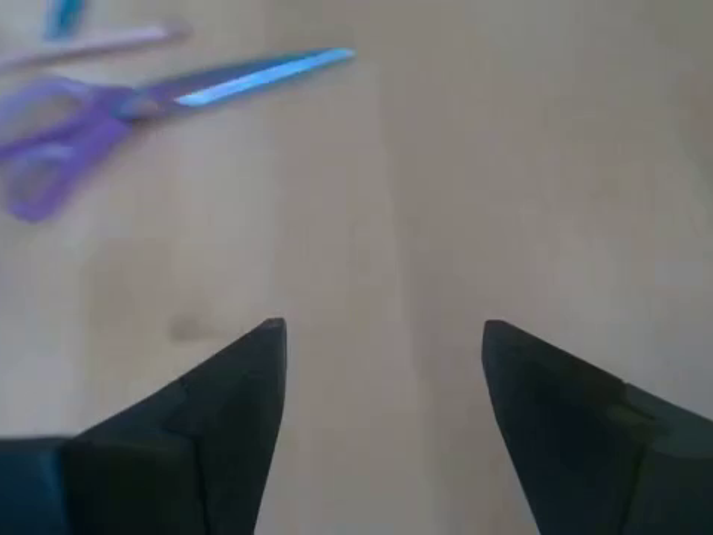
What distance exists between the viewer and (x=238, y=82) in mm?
205

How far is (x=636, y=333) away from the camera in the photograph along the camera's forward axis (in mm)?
132

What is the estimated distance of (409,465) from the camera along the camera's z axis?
13.9 cm

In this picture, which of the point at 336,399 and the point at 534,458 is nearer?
the point at 534,458

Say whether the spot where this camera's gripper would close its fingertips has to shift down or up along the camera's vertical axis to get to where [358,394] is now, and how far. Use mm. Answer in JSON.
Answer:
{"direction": "down", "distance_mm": 21}

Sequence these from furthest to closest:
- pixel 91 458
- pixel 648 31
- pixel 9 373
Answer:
pixel 9 373 → pixel 648 31 → pixel 91 458

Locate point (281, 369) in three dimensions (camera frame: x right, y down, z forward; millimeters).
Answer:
(-15, 20, 95)

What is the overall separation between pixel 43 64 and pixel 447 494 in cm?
29.8

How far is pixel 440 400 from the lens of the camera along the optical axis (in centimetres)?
14.2

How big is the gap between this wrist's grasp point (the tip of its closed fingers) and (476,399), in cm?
4.5

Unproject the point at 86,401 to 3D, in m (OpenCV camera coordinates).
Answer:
(-0.104, 0.052, 0.179)

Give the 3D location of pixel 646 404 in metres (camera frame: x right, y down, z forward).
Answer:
(0.040, 0.019, 0.066)

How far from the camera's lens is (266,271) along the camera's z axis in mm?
174

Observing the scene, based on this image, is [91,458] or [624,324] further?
[624,324]

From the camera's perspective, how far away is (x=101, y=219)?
0.207 m

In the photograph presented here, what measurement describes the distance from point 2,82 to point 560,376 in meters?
0.332

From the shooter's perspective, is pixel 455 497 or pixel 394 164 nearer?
pixel 455 497

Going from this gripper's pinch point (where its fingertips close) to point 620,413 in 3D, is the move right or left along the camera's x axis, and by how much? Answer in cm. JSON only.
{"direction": "right", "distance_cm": 2.7}

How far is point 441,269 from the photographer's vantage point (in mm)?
154

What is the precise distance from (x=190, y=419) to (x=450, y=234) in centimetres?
11.3

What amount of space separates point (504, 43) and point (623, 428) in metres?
0.152

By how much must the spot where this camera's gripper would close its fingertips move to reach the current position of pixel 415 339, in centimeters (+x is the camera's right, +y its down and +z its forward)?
(1.0, 0.4, 4.1)

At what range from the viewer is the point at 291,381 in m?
0.158

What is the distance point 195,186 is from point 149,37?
0.099 meters

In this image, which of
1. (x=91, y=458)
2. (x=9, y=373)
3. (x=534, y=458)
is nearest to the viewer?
(x=91, y=458)

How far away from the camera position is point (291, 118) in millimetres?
192
